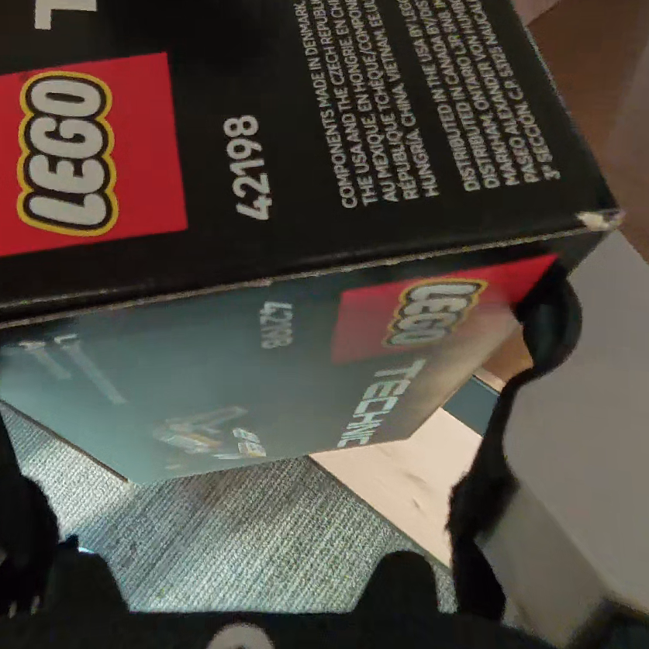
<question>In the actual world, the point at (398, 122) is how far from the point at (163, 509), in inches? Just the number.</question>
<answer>33.1</answer>
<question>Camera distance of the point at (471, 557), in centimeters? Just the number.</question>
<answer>11.0</answer>
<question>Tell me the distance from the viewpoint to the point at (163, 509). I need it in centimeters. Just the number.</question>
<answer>84.6</answer>
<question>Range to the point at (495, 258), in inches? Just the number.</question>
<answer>3.2</answer>
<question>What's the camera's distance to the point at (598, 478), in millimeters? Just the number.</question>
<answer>76</answer>
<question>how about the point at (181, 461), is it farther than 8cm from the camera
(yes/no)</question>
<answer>yes</answer>
